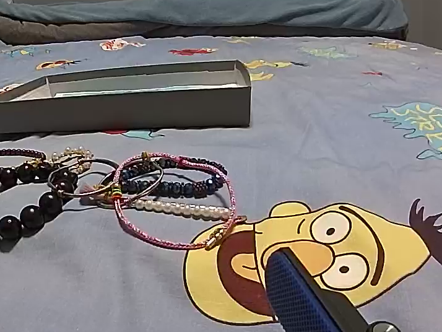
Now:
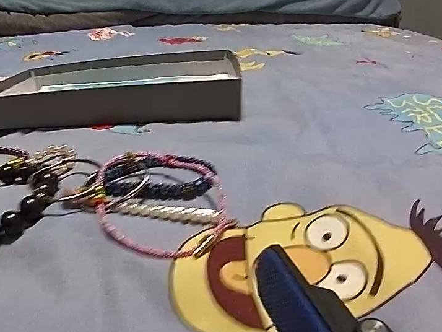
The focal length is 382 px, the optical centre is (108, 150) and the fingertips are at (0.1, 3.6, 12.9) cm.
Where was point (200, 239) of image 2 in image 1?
[211, 233]
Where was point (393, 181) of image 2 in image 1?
[393, 183]
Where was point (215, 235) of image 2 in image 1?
[225, 229]
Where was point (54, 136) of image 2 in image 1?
[69, 139]
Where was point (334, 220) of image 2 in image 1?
[337, 216]
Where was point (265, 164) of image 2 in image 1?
[272, 167]
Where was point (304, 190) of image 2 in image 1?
[309, 190]
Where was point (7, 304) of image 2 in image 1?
[27, 291]
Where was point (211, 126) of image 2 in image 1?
[221, 131]
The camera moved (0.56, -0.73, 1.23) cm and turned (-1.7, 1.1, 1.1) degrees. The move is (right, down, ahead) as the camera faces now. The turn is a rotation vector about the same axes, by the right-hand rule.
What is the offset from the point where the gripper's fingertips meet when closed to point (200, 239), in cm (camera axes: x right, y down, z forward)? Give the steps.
In image 1: (211, 233)
Lens distortion: small
Without the rotation = (211, 233) rotated by (1.7, -1.1, -1.1) degrees = (204, 219)
Shift in y = 219 - 239 = -20 px
Pixels from centre = 219 - 150 = 69 px
Depth = (focal length * move down - pixels from centre * move ahead) / shift = (382 * (-0.73) - 69 * 1.23) / (-20) = (-278.86 - 84.87) / (-20) = -363.73 / (-20) = 18.2 cm
Right of the camera: about 4.5 cm
Down from the camera: about 4.4 cm
Offset = (right, down, depth) - fingertips = (4.5, 4.4, 18.2) - (0.1, 3.6, 12.9) = (4.4, 0.8, 5.3) cm
Is that point where the fingertips would close? no
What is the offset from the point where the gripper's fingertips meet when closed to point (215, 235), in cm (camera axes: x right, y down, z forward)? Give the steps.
In image 1: (225, 229)
Lens distortion: small
Without the rotation = (225, 229) rotated by (1.7, -1.1, -1.1) degrees = (218, 215)
Shift in y = 215 - 235 = -20 px
Pixels from centre = 215 - 150 = 65 px
Depth = (focal length * move down - pixels from centre * move ahead) / shift = (382 * (-0.73) - 65 * 1.23) / (-20) = (-278.86 - 79.95) / (-20) = -358.81 / (-20) = 17.9 cm
Right of the camera: about 5.2 cm
Down from the camera: about 4.1 cm
Offset = (right, down, depth) - fingertips = (5.2, 4.1, 17.9) - (0.1, 3.6, 12.9) = (5.1, 0.5, 5.0) cm
Is that point where the fingertips would close? no
